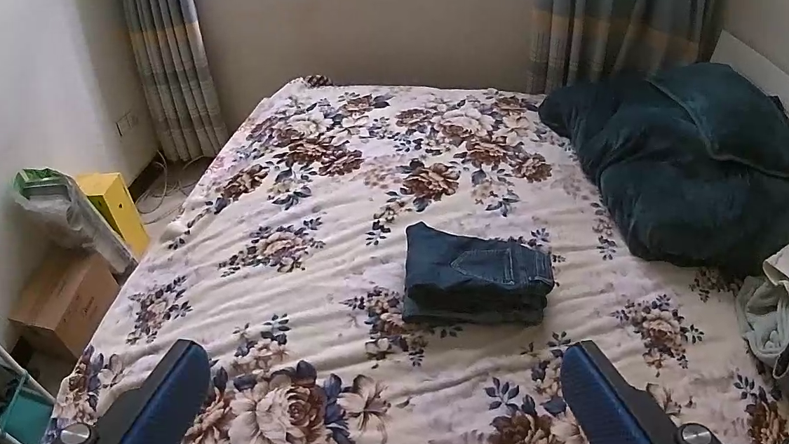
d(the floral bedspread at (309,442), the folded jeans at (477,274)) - 42.3 cm
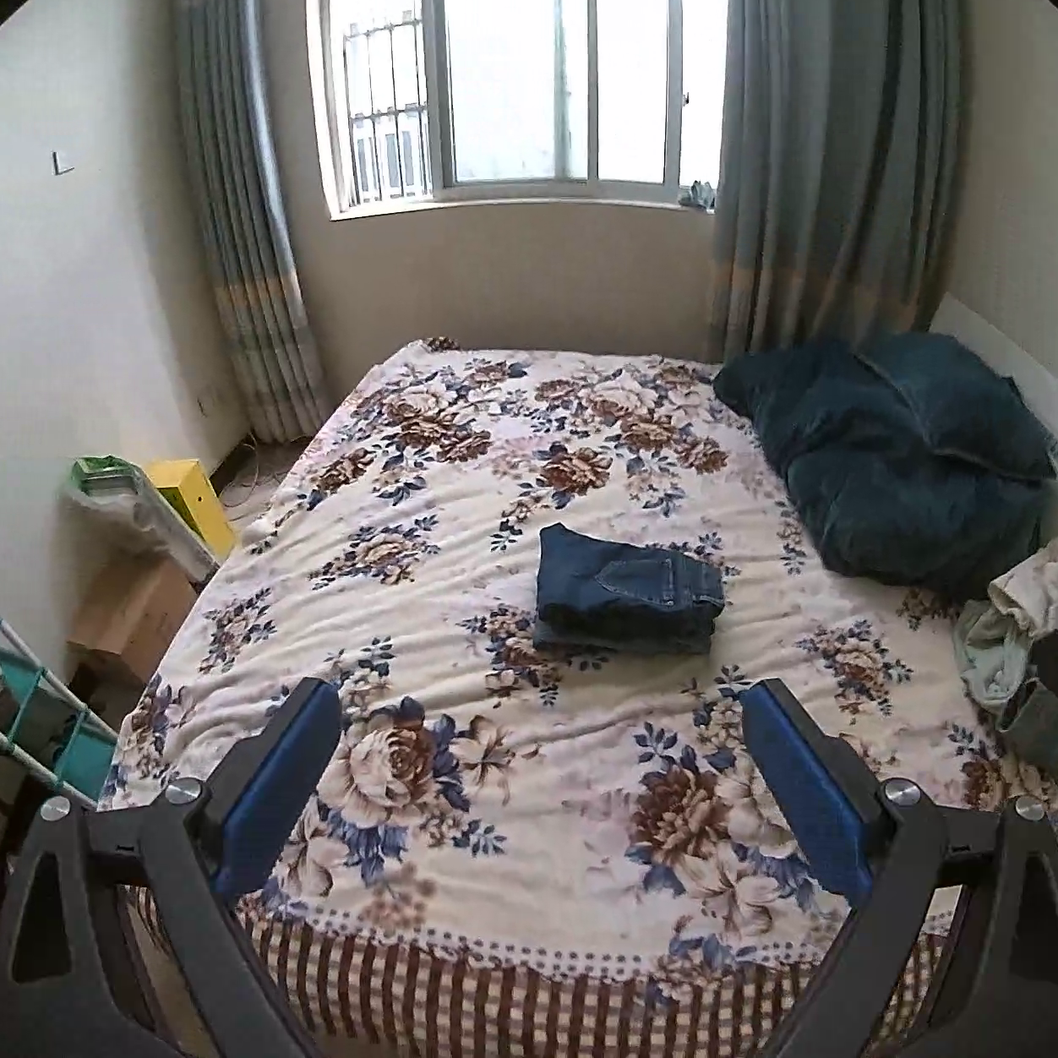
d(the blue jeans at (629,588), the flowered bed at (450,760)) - 35.7 cm
